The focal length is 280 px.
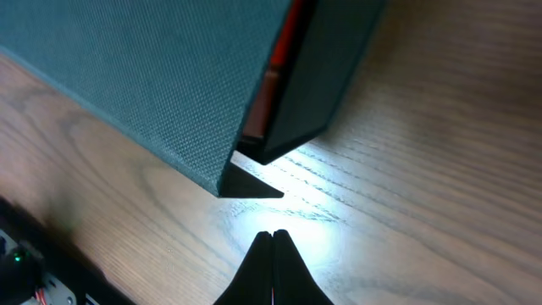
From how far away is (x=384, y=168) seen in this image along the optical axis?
0.497ft

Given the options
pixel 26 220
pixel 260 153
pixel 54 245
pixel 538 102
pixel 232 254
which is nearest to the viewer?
pixel 260 153

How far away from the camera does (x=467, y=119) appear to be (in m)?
0.129

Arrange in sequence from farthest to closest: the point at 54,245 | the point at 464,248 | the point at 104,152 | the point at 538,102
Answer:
the point at 54,245 > the point at 104,152 > the point at 464,248 > the point at 538,102

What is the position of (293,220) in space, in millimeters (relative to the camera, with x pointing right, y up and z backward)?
(17, -47, -185)

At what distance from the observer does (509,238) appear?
132mm

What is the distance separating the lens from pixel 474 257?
140 millimetres

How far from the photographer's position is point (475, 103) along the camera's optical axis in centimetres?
12.7

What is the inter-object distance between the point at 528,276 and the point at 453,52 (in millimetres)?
113

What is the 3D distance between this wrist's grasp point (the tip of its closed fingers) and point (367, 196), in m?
0.087

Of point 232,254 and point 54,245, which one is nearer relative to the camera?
point 232,254

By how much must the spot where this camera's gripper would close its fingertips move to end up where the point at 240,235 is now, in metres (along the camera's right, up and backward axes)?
(-0.021, -0.030, -0.114)

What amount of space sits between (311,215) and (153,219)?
0.154 metres

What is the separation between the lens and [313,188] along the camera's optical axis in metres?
0.173

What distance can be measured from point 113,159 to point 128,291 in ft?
0.494

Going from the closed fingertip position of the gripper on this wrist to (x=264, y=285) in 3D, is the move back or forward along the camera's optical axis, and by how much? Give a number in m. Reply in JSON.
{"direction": "back", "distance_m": 0.032}

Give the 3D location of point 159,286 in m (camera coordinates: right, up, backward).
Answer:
(-0.108, -0.135, -0.271)

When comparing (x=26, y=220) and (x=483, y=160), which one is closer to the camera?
(x=483, y=160)

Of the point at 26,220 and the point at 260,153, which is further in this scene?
the point at 26,220

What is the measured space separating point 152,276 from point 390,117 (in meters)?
0.265

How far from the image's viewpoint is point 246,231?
205mm

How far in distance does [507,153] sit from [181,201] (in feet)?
0.705

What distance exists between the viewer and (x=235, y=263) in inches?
8.57

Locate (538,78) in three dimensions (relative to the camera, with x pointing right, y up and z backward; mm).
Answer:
(114, 31, -116)

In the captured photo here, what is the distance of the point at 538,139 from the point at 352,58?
0.088 m

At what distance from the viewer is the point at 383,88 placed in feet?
0.469

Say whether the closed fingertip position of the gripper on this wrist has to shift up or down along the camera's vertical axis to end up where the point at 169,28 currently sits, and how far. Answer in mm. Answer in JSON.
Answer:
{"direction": "up", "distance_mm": 68}
